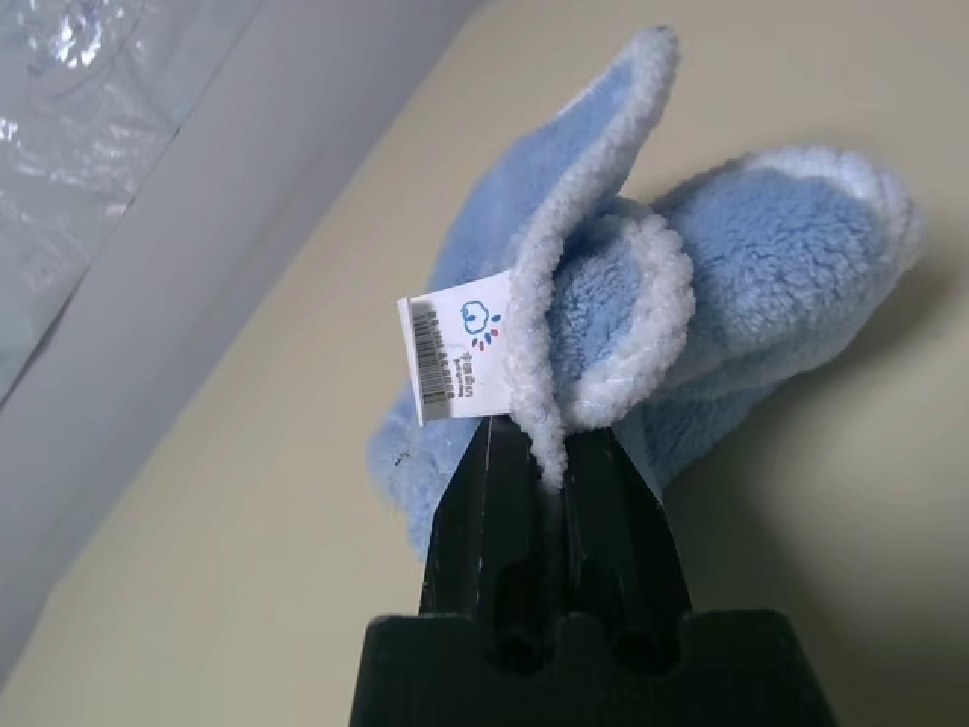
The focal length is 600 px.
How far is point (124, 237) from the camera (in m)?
0.757
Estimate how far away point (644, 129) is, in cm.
11.4
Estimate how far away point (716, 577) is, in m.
0.137
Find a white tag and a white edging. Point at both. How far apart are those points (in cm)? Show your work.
White tag: at (459, 350), depth ≈ 11.5 cm
White edging: at (548, 397), depth ≈ 9.8 cm
Difference in the image plane ≈ 1.7 cm
Depth difference = 11.5 - 9.8 = 1.7 cm
Distance = √(difference in the image plane² + depth difference²) = √(1.7² + 1.7²) = 2.4 cm
